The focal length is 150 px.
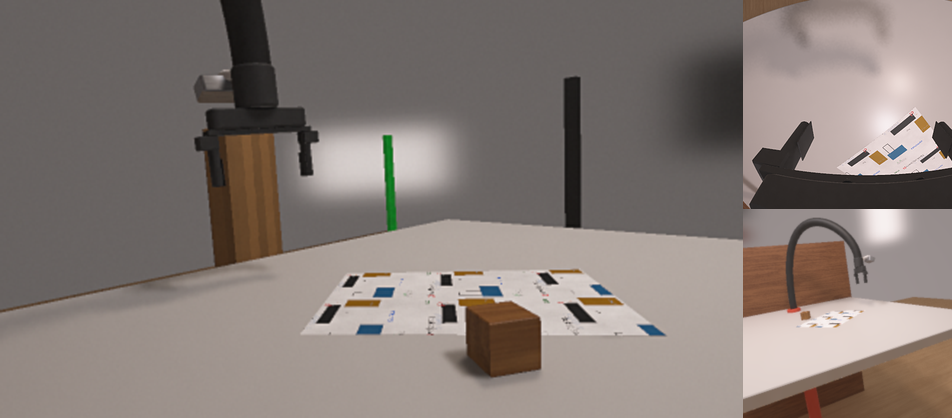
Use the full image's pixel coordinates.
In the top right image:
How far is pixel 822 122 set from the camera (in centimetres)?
27.3

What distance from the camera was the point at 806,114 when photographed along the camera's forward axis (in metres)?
0.269

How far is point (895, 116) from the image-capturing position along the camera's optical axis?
261 millimetres

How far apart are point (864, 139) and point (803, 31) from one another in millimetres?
222

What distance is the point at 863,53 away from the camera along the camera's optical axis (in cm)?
22.5

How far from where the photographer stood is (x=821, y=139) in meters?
0.287

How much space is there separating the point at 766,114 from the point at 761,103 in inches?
1.00

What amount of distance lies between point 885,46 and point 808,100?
6.17 inches

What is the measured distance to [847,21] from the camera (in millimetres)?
208

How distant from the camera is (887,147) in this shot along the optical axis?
0.286m

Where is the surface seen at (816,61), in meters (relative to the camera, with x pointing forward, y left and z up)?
(0.233, 0.051, 0.070)

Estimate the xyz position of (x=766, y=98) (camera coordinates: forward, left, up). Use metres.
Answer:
(0.263, 0.156, 0.011)

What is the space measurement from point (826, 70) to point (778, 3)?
1.186m

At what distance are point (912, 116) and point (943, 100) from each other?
0.228ft

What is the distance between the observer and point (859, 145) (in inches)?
11.32

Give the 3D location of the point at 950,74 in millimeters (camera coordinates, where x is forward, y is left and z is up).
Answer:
(224, -187, 56)

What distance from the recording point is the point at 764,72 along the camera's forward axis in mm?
244
